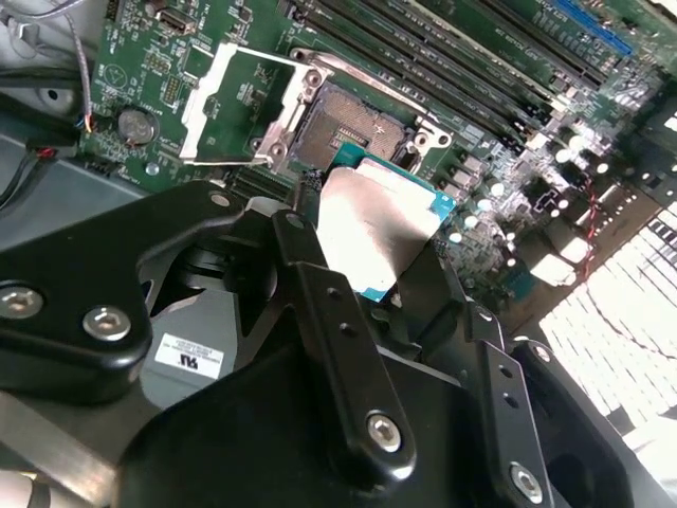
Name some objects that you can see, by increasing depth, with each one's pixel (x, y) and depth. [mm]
blue memory slot: [587, 21]; 204 mm
gray cable: [80, 55]; 206 mm
black memory slot: [425, 43]; 214 mm
black memory slot: [577, 74]; 217 mm
silver metal bracket: [307, 79]; 222 mm
black memory slot: [423, 82]; 224 mm
green motherboard: [480, 101]; 231 mm
red wire: [44, 152]; 231 mm

